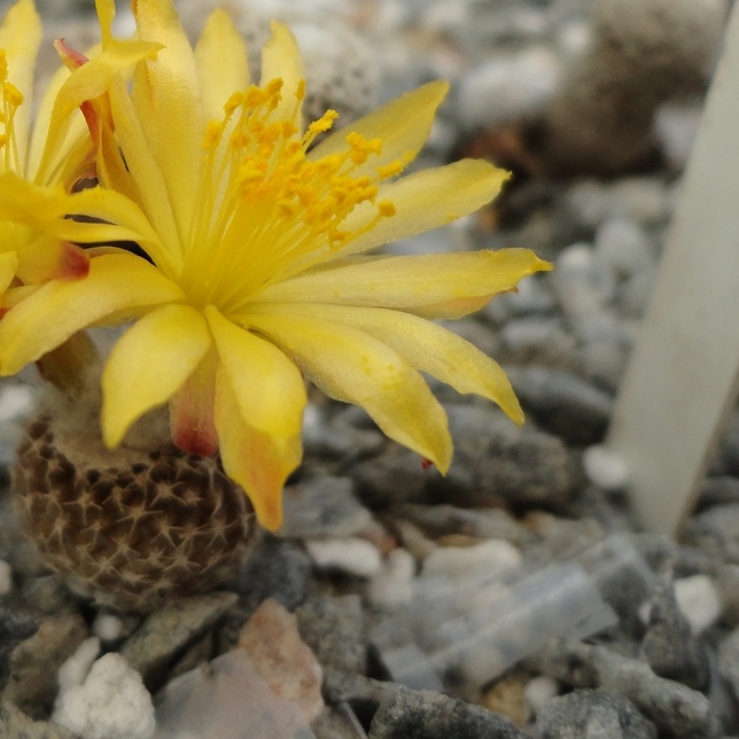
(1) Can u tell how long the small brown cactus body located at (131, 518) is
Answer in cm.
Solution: 1.7 cm.
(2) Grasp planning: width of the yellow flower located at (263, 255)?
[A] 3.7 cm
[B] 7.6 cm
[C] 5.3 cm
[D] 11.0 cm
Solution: A
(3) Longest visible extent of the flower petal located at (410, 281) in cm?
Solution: 1.9 cm.
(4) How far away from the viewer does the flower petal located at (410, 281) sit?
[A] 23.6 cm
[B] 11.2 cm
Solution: B
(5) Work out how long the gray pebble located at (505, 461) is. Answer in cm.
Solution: 1.1 cm.
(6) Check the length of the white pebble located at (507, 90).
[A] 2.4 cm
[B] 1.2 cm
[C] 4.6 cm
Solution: B
